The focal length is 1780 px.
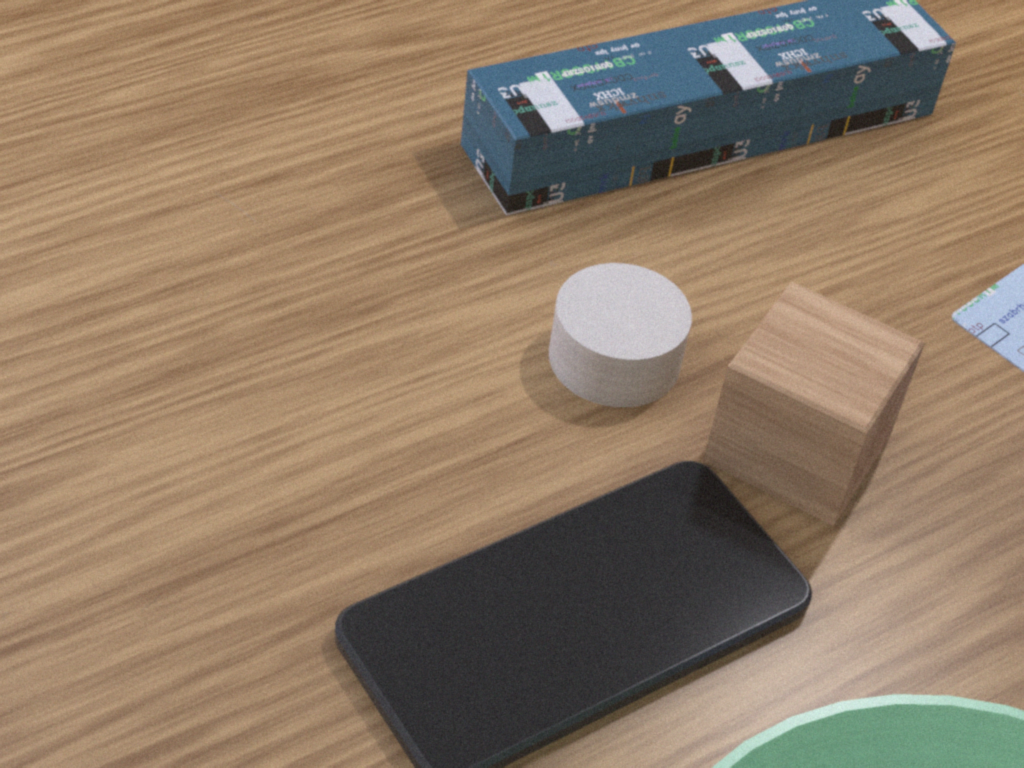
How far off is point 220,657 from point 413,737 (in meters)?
0.07

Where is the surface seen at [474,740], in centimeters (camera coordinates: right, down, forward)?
(-1.1, 10.5, 52.4)

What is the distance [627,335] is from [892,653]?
0.14m

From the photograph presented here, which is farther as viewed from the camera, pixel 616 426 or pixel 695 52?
pixel 695 52

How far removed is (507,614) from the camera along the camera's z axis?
21.88 inches

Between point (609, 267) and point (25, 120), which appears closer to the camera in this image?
point (609, 267)

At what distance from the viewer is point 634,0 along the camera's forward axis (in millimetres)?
802

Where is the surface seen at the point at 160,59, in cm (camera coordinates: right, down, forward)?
(-14.7, -13.5, 74.2)

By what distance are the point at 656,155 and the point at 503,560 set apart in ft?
0.69

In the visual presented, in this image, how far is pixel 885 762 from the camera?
1.617 ft

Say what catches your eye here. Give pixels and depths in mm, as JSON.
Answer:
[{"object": "phone", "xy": [569, 619], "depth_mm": 557}, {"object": "box", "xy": [698, 96], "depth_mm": 694}]

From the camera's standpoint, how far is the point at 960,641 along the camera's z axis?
0.57 metres

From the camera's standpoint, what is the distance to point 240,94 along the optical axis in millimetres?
731

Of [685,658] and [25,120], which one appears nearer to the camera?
[685,658]

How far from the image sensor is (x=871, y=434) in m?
0.58

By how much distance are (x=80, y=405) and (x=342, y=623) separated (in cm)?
13.1

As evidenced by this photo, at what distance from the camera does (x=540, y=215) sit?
697mm

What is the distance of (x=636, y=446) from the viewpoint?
2.032 feet
